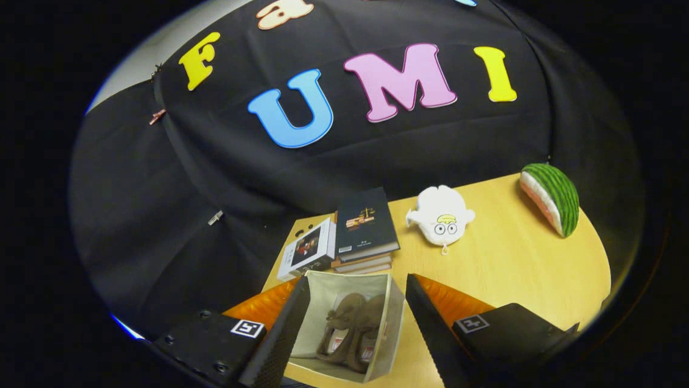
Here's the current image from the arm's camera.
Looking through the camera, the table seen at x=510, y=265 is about 13.5 inches away.
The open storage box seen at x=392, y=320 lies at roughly 11.6 inches from the camera.
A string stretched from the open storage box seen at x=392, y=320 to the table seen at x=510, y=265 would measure 13.7 inches.
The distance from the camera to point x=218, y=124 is 29.4 inches.
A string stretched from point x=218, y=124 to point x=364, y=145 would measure 27.5 inches.
